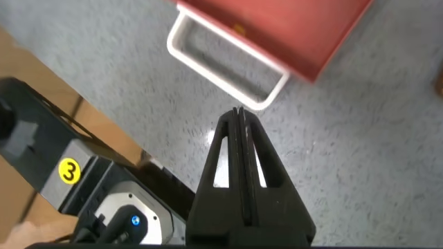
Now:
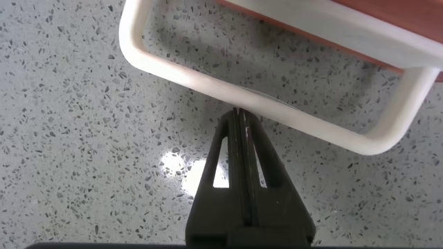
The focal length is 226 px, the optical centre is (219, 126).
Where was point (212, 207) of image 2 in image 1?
on the gripper
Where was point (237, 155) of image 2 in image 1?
on the gripper
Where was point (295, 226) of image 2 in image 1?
on the gripper
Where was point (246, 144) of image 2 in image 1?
on the gripper
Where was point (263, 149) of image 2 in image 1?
on the gripper
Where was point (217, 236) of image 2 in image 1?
on the gripper
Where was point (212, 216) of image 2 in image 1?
on the gripper
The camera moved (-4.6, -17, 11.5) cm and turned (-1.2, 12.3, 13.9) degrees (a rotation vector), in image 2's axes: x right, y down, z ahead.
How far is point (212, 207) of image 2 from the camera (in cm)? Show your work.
Same point in image 1: it moves with the camera, so can't triangulate
Estimated depth ≈ 6.9 cm
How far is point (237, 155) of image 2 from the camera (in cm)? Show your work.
Same point in image 1: it moves with the camera, so can't triangulate
Estimated depth ≈ 8.5 cm
